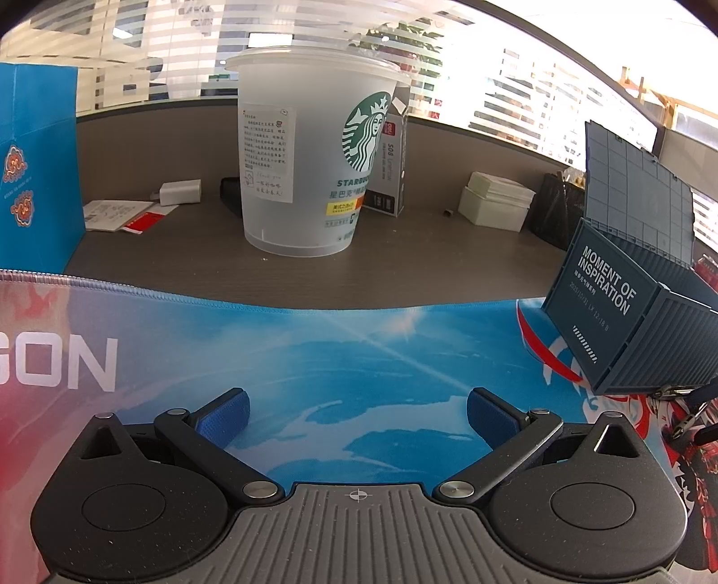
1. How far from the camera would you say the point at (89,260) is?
238 mm.
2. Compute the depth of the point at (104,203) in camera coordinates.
339 mm.
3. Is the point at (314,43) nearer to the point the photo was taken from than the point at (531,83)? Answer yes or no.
Yes.
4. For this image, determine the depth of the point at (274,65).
187 mm.
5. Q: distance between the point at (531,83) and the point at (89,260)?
644 mm.
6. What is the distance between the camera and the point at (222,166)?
375 mm.
